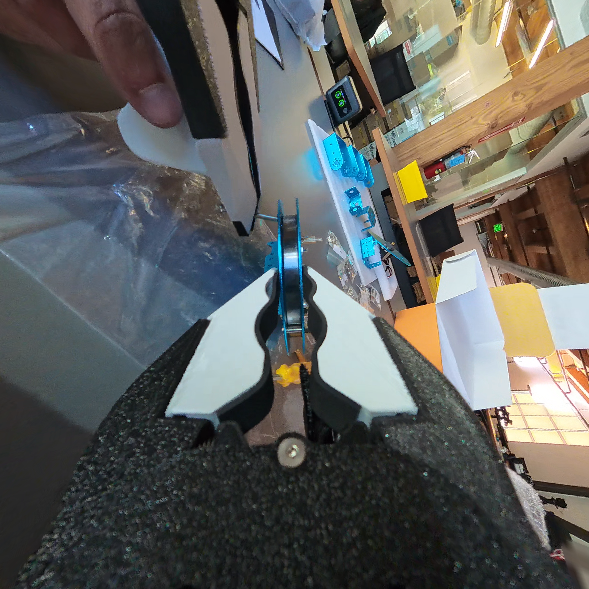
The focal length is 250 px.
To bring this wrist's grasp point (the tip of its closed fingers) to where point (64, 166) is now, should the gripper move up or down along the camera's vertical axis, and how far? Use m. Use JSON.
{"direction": "up", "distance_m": 0.051}

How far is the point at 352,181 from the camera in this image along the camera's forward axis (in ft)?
1.823

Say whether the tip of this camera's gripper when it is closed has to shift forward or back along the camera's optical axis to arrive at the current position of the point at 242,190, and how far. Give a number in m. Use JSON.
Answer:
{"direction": "back", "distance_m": 0.021}

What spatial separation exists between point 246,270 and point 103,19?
0.504 feet

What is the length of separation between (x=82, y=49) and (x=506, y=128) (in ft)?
9.827

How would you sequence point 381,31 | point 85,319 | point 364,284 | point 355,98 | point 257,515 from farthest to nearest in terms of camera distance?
point 381,31 → point 355,98 → point 364,284 → point 85,319 → point 257,515

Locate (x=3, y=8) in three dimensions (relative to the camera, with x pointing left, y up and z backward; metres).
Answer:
(0.110, 0.108, -0.093)

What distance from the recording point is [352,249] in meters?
0.449

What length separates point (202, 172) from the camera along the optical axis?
0.409 feet

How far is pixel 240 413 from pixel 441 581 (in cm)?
4.9

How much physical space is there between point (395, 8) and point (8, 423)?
551.9cm

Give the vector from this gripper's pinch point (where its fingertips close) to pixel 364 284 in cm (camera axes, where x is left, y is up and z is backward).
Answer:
(-12.8, 0.2, -29.7)

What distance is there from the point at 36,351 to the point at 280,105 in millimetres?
412

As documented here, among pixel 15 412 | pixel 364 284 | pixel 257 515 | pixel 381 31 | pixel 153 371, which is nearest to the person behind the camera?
pixel 257 515

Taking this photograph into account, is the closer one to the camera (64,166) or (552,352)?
(64,166)

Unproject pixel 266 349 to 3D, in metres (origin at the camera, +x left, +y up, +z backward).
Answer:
(0.009, -0.018, -0.081)

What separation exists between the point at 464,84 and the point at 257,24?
460.5 centimetres

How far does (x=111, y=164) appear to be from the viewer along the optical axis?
0.482ft

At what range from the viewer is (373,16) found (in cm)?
301.3

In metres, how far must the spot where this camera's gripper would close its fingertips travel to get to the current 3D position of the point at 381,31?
5.291

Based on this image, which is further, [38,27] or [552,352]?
[552,352]

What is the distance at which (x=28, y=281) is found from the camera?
10.6cm

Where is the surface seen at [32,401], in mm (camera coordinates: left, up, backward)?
(104, -43, -98)

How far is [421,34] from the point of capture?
3.422 metres

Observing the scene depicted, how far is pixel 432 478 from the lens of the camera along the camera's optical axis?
0.047 metres

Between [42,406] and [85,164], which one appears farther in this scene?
[85,164]

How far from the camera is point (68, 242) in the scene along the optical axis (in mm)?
120
